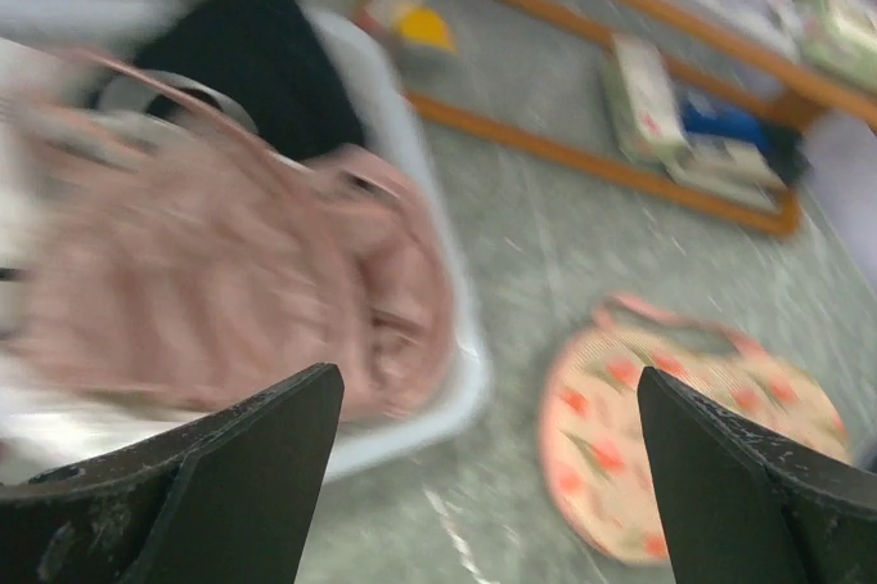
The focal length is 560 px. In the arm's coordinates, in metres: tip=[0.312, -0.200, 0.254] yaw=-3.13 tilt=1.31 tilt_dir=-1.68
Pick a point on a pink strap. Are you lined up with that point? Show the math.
Pink strap: at (623, 301)
Going straight down, the gripper lands at: (377, 450)
Error right in the picture ~ 0.226 m
Error up in the picture ~ 0.163 m
Picture right, in the arm's axes = (cos(yaw), sin(yaw)) = (cos(-3.13), sin(-3.13)) = (-1.000, -0.012)
Picture up, in the arm's axes = (-sin(yaw), cos(yaw)) = (0.012, -1.000)
Move = error right * picture right + error up * picture up = 0.226 * (-1.000, -0.012) + 0.163 * (0.012, -1.000) = (-0.224, -0.166) m
New position = tip + move = (0.312, -0.200) + (-0.224, -0.166) = (0.088, -0.366) m
Length of the move = sqrt((-0.224)**2 + (-0.166)**2) = 0.279 m
Lined up (within 0.02 m)? 0.279 >= 0.02, so no
